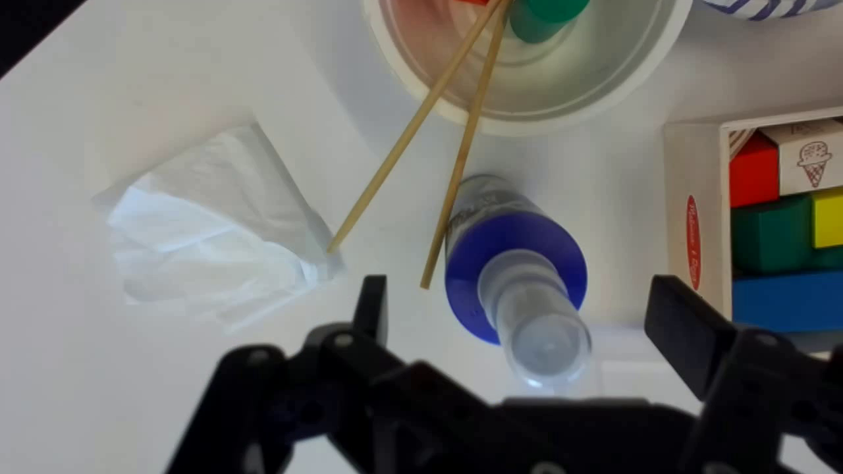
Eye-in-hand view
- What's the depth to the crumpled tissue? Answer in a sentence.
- Along the camera's viewing axis, the crumpled tissue is 28.6 cm out.
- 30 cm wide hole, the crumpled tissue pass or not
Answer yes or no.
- yes
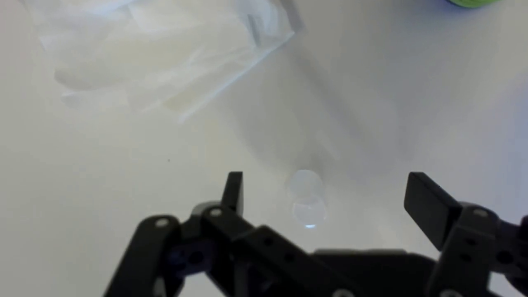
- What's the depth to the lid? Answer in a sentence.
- Along the camera's viewing axis, the lid is 19.9 cm out.
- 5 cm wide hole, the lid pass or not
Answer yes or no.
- yes
